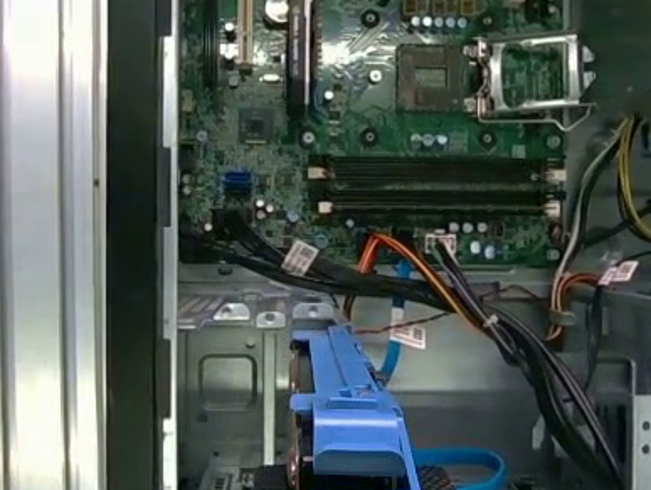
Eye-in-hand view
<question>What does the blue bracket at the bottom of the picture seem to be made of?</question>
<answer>It seems to be made of plastic.</answer>
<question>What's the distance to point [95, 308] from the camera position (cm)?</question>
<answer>About 42.8 cm</answer>
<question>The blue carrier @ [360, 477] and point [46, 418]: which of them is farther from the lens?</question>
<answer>Point [46, 418]</answer>
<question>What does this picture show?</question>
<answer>It shows the inside of an open computer, with a green motherboard, memory slots, assorted cables and a blue bracket.</answer>
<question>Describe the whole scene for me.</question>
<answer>The inside of an open desktop computer case is seen from above, with a green circuit board across the top and bundles of black, orange and blue cables running below it. A blue bracket sits in the lower middle, above the bare metal of the case. A bright, shiny metal strip and a dark vertical bar run down the left side.</answer>
